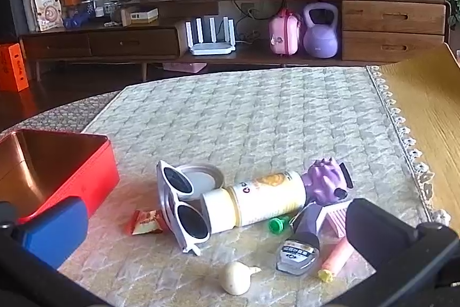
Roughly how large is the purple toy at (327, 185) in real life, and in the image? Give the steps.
Physical size ≈ 5.0 cm
Edges: (323, 159), (331, 204)
Apparent size = √((331 - 323)² + (204 - 159)²) = 46 px
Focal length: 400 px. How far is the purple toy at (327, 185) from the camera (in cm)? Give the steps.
Depth = focal length × physical size / apparent size = 400 × 5.0 / 46 = 43.5 cm
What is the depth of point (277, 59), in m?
1.95
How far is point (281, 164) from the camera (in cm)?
52.0
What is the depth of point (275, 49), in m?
1.93
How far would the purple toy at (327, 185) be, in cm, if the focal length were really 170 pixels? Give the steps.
Depth = focal length × physical size / apparent size = 170 × 5.0 / 46 = 18.5 cm
